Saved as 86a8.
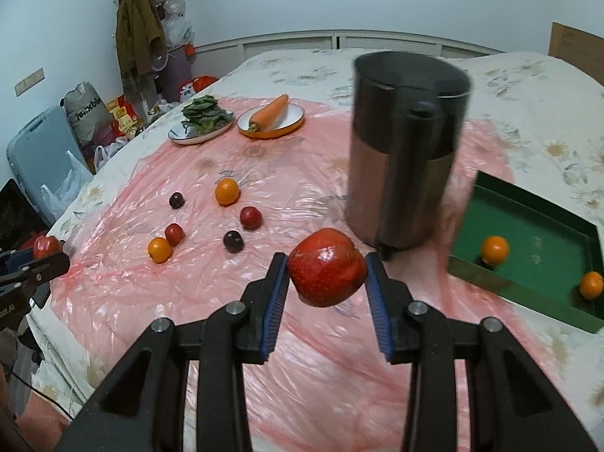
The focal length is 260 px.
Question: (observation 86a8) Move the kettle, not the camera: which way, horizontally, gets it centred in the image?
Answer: Left.

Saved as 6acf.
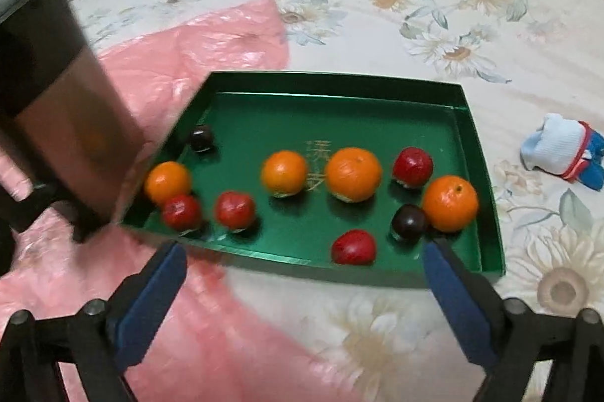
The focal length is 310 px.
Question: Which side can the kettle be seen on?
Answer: Left.

